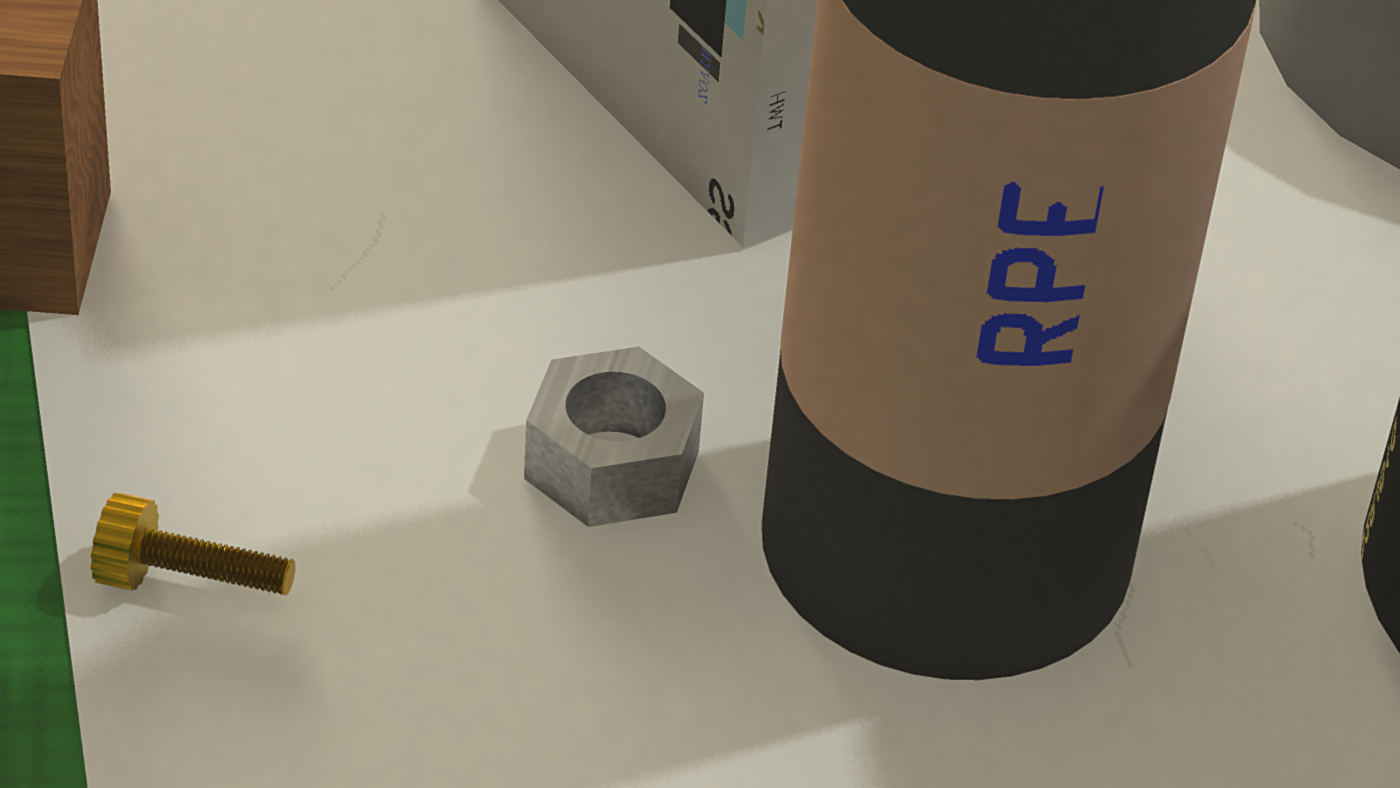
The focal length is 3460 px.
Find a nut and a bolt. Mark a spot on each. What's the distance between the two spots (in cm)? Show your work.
Nut: pixel (620, 406), depth: about 56.7 cm
Bolt: pixel (144, 547), depth: about 53.3 cm
Difference in the image plane: about 7.6 cm
Depth difference = 56.7 - 53.3 = 3.4 cm
Distance = sqrt(difference in the image plane^2 + depth difference^2) = sqrt(7.6^2 + 3.4^2) = 8.3 cm
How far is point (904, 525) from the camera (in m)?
0.515
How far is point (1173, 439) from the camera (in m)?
0.578
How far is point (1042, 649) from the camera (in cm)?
53.5
